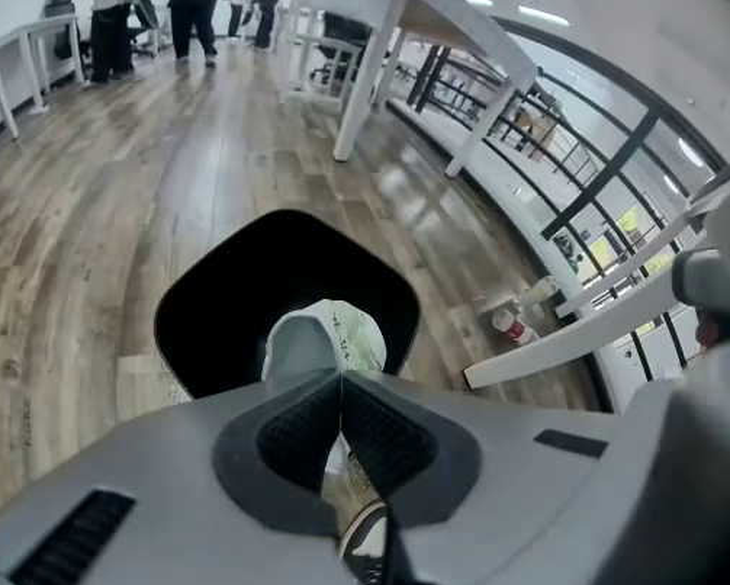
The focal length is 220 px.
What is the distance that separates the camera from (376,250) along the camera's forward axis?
0.638 m

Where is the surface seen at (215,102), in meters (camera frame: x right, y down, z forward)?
(-0.823, -1.060, 0.790)

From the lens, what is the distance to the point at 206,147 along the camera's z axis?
602 millimetres

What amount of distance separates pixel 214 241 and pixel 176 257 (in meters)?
0.101

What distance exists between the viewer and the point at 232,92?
91.0 cm

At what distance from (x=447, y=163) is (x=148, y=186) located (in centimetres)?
156.7

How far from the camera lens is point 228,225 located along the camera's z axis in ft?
1.628

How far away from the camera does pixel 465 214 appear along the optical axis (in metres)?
0.968

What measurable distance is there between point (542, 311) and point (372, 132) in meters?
1.295

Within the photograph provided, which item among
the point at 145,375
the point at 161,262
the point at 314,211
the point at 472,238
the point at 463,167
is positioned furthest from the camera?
the point at 463,167

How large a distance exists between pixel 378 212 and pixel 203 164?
64.3 cm

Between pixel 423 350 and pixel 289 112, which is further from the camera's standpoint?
pixel 289 112

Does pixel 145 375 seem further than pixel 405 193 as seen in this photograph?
No

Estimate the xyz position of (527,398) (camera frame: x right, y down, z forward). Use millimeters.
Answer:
(507, 337, 590)

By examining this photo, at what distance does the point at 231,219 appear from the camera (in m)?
0.507

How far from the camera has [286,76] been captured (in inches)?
34.65

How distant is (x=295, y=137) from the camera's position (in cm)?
81.7
